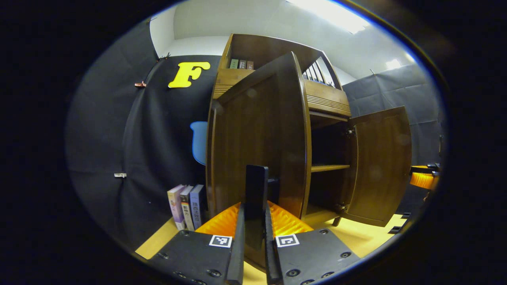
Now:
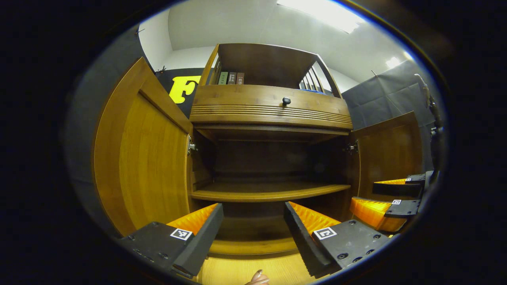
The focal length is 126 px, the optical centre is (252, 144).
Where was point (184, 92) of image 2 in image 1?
[191, 76]
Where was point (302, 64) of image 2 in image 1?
[307, 58]
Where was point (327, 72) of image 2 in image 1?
[330, 66]
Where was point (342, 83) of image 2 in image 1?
[341, 78]
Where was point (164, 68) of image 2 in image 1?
[168, 54]
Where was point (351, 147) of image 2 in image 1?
[350, 131]
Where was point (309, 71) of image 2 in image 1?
[313, 65]
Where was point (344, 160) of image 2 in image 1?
[343, 142]
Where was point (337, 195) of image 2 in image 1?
[338, 172]
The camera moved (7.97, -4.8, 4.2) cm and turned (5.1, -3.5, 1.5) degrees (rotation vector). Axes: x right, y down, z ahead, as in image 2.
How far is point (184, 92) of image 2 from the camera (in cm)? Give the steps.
In image 1: (191, 76)
Lens distortion: too large to triangulate
Depth ≈ 76.4 cm
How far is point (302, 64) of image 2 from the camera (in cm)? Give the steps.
In image 1: (307, 58)
Lens distortion: too large to triangulate
Depth ≈ 60.6 cm
